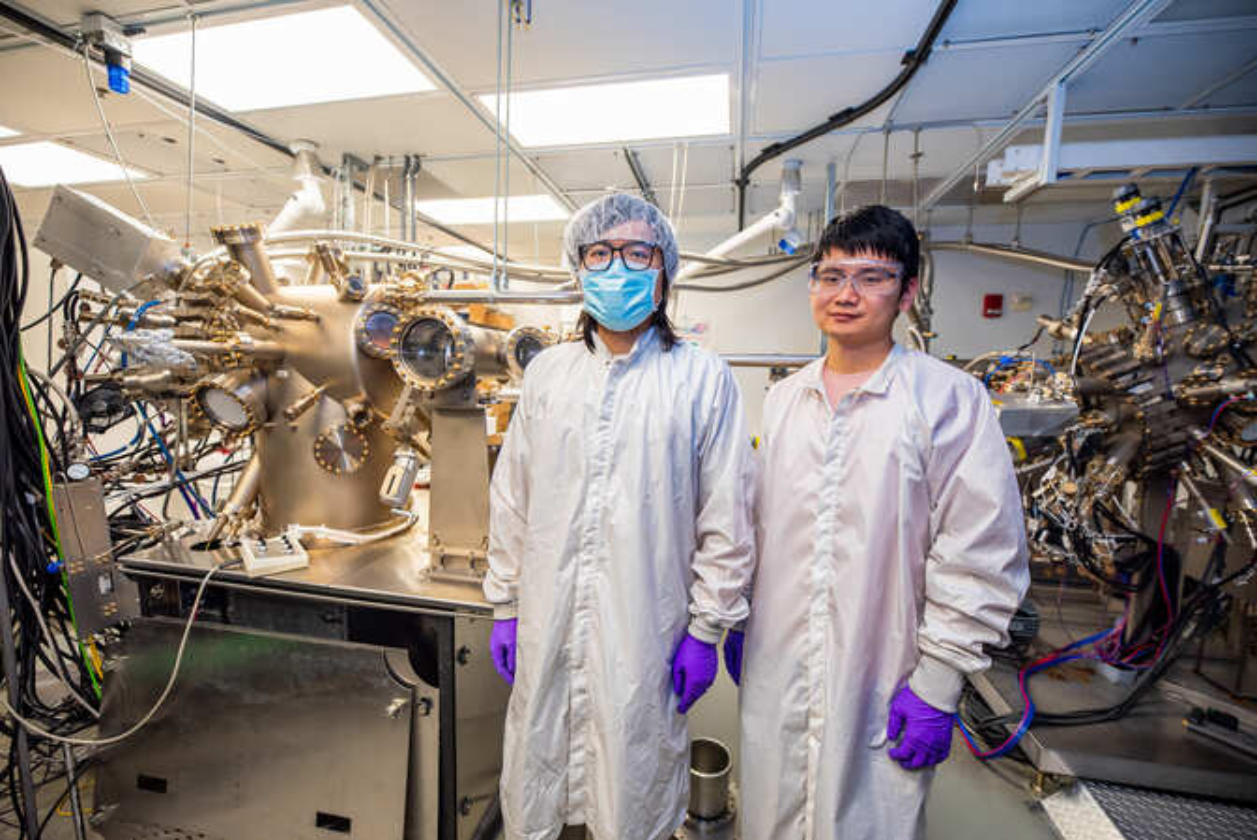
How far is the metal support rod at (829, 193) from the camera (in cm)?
263.0
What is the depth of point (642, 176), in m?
2.785
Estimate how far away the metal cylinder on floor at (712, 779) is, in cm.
145.4
